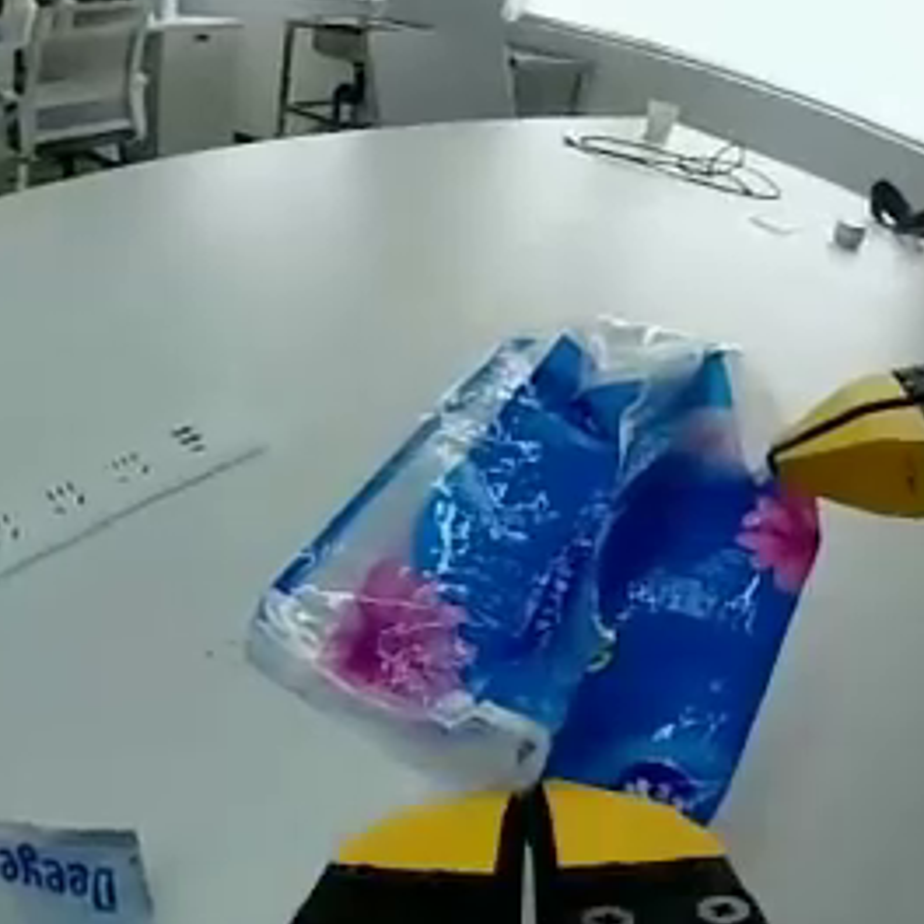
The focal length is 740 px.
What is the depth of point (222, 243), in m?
0.626
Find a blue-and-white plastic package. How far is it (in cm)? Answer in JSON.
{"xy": [558, 589], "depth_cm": 14.9}
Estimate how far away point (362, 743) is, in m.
0.271
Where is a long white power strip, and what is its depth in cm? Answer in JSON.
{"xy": [124, 484], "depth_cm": 35.5}
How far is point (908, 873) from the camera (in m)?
0.253
